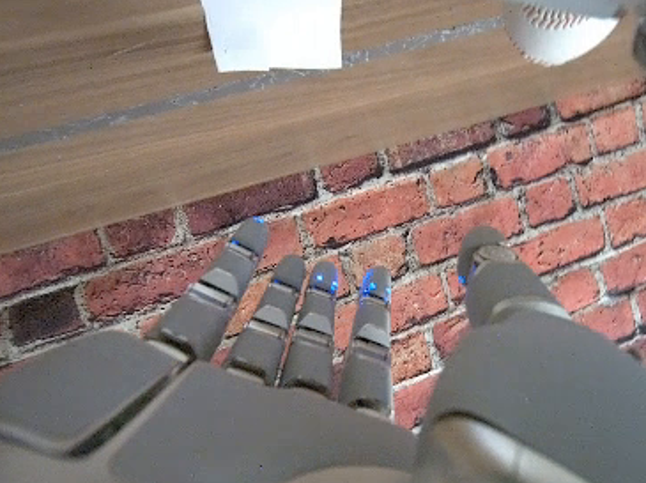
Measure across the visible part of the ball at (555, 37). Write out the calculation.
Actual size ~ 5.4 cm
Opposite edges: (508, 30), (597, 45)
Size in the image = sqrt((597 - 508)**2 + (45 - 30)**2) = 90 px
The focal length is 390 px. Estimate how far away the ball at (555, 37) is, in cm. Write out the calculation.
Depth = focal length * actual size / size in the image = 390 * 5.4 / 90 = 23.4 cm
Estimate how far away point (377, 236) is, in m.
0.58
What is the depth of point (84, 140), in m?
0.30
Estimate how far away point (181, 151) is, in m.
0.37
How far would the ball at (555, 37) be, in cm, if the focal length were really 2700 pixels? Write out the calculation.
Depth = focal length * actual size / size in the image = 2700 * 5.4 / 90 = 162.0 cm
